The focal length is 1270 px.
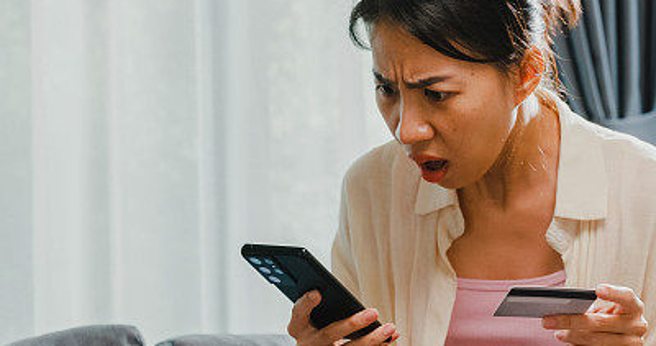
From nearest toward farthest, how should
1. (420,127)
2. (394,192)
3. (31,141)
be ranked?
(420,127) → (394,192) → (31,141)

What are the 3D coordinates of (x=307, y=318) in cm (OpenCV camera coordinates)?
(-2, 18, 156)

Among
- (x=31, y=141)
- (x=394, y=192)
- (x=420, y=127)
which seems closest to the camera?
(x=420, y=127)

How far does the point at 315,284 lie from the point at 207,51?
106 centimetres

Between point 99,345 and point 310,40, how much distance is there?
80 centimetres

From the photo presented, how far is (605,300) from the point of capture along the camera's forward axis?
56.9 inches

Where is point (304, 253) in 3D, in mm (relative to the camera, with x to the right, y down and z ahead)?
(-26, 90, 1428)

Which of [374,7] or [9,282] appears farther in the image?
[9,282]

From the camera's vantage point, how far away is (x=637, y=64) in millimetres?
2742

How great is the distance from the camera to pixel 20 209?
2.35m

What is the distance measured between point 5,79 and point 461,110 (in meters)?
1.10

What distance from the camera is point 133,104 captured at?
7.98 feet

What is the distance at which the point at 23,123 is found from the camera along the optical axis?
2.34m

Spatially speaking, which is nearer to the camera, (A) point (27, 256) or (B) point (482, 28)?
(B) point (482, 28)

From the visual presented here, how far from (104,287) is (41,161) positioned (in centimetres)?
26

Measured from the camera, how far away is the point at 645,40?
2.81 meters

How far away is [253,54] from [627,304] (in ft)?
4.07

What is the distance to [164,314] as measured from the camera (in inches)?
96.6

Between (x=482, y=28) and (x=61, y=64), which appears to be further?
(x=61, y=64)

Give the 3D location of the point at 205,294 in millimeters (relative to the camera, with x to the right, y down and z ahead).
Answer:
(-236, 235, 2486)

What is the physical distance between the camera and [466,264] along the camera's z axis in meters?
1.77

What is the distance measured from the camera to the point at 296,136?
8.35 feet

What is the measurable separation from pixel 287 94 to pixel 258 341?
1.92 ft
